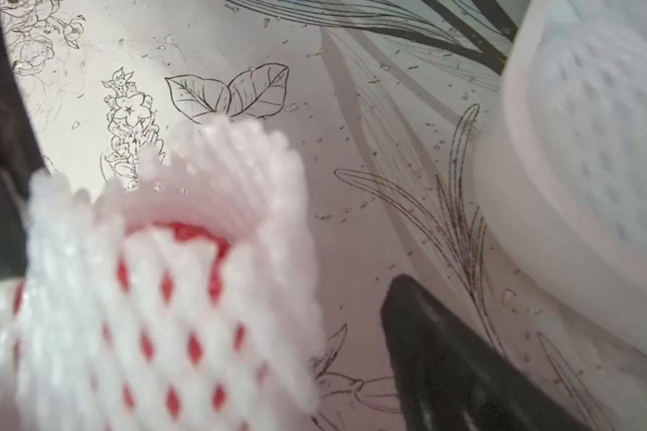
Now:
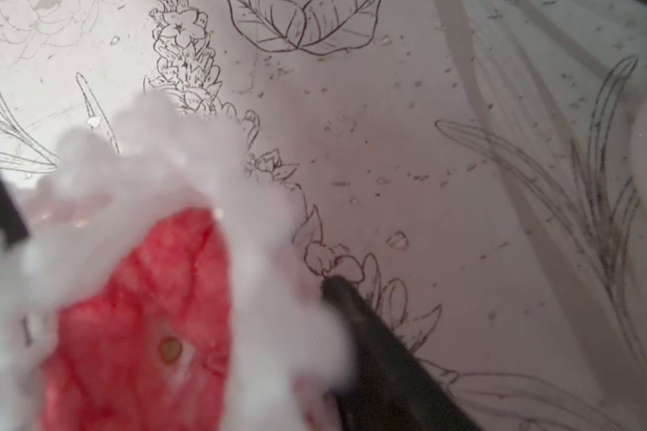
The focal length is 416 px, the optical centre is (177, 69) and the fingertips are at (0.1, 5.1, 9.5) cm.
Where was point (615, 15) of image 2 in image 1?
[461, 73]
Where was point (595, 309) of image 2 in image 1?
[462, 309]
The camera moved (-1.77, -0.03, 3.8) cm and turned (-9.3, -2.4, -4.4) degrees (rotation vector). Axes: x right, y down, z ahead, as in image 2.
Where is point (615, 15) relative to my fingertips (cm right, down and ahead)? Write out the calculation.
Same point in image 1: (461, 73)
Lens distortion: small
Corrected for the turn = (461, 73) rotated by (9.3, 2.4, 4.4) degrees = (491, 28)
Disparity in x = 491 - 615 = -124 px
Pixels from centre = 491 - 177 = 314 px
Depth = (focal length * move right - pixels from centre * move ahead) / disparity = (416 * (-1.77) - 314 * 3.8) / (-124) = (-736.32 - 1193.2) / (-124) = -1929.52 / (-124) = 15.6 cm
Right of the camera = (x - centre x) * depth / focal length = (615 - 177) * 15.6 / 416 = 16.4 cm
Down from the camera = (y - centre y) * depth / focal length = (15 - 69) * 15.6 / 416 = -2.0 cm
From the fingertips = (right, down, depth) - fingertips = (16.4, -2.0, 15.6) - (0.1, 5.1, 9.5) = (16.3, -7.1, 6.1) cm
Would the fingertips close on that exact spot? no
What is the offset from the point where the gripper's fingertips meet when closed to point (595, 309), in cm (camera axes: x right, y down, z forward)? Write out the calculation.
Same point in image 1: (462, 309)
Lens distortion: small
Corrected for the turn = (462, 309) rotated by (9.3, 2.4, 4.4) degrees = (448, 251)
Disparity in x = 448 - 595 = -147 px
Pixels from centre = 448 - 177 = 271 px
Depth = (focal length * move right - pixels from centre * move ahead) / disparity = (416 * (-1.77) - 271 * 3.8) / (-147) = (-736.32 - 1029.8) / (-147) = -1766.12 / (-147) = 12.0 cm
Right of the camera ~ 12.1 cm
Down from the camera ~ 6.5 cm
From the fingertips = (right, down, depth) - fingertips = (12.1, 6.5, 12.0) - (0.1, 5.1, 9.5) = (12.0, 1.4, 2.5) cm
Would the fingertips close on that exact spot? no
